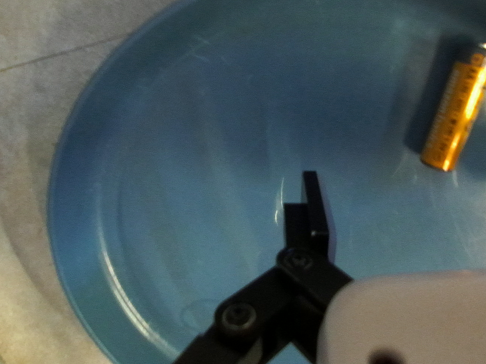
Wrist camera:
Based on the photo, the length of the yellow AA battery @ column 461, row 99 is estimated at 5.0 cm.
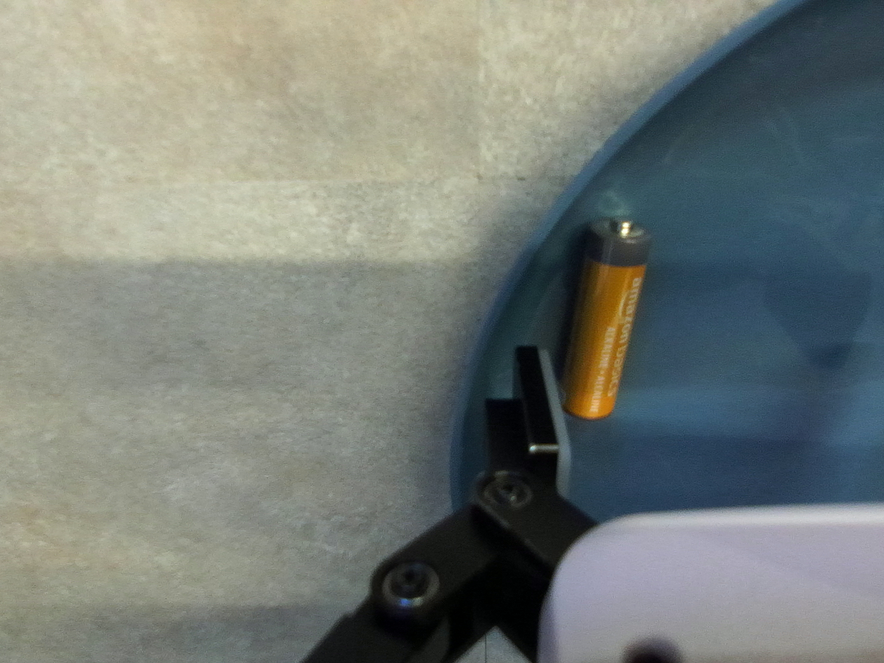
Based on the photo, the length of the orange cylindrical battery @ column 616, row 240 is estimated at 4.9 cm.
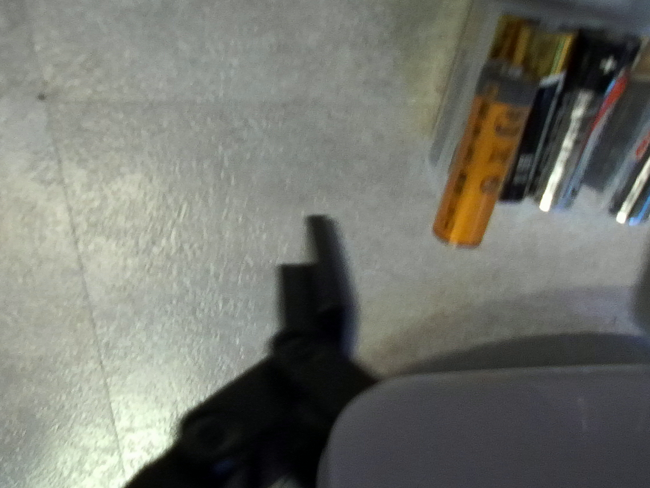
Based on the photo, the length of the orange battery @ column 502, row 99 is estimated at 4.9 cm.
